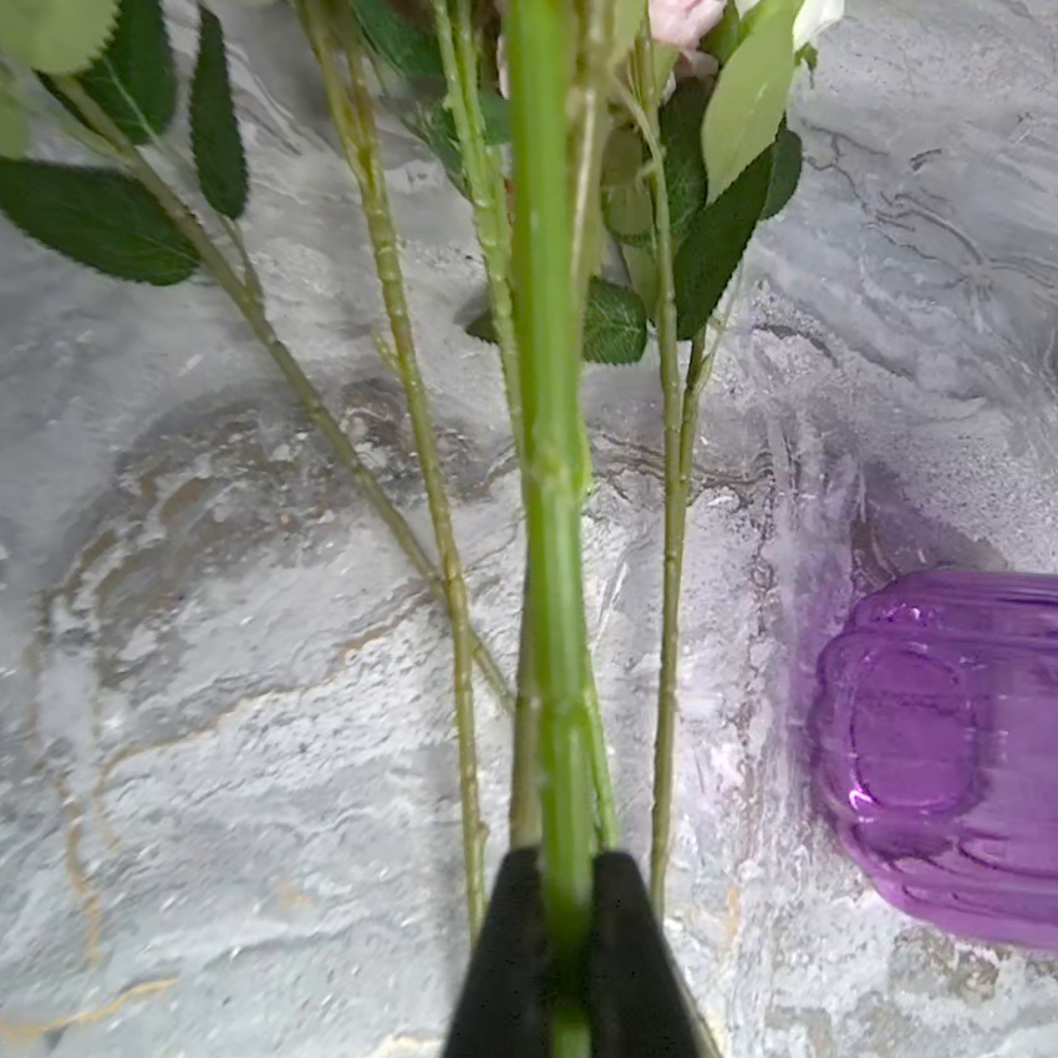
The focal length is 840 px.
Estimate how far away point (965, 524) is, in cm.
33.4
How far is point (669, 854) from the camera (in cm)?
25.2
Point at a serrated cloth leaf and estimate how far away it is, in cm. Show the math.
Position in the image: (81, 209)
Opposite edges: (64, 254), (100, 169)
Size in the image = √((100 − 64)² + (254 − 169)²) = 92 px
True size ≈ 2.2 cm
Depth = focal length × true size / size in the image = 840 × 2.2 / 92 = 20.1 cm
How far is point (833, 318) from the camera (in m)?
0.33
